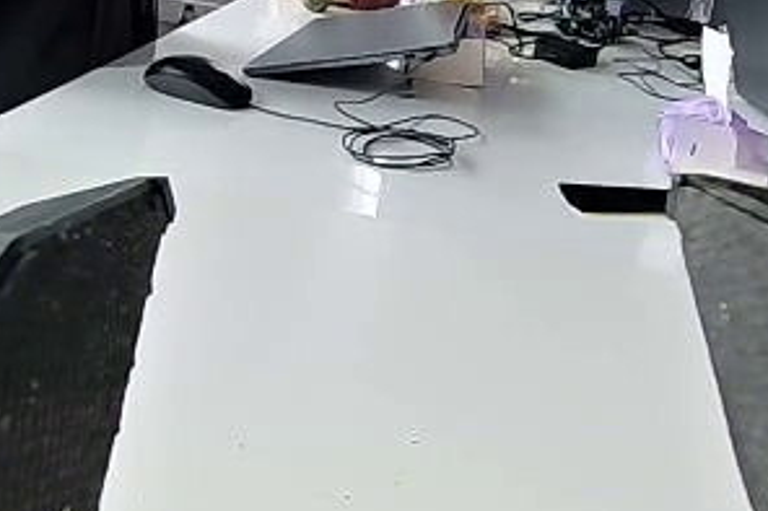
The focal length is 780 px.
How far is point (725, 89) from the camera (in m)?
0.78
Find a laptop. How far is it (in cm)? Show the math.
Position in the image: (359, 47)
Edges: (268, 50), (462, 27)
Apparent span = sqrt((462 - 268)^2 + (50 - 27)^2) = 195 px
Physical span: about 22.9 cm
Depth = focal length * physical span / apparent span = 780 * 22.9 / 195 = 91.6 cm
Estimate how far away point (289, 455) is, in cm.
33.4
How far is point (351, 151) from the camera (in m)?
0.68
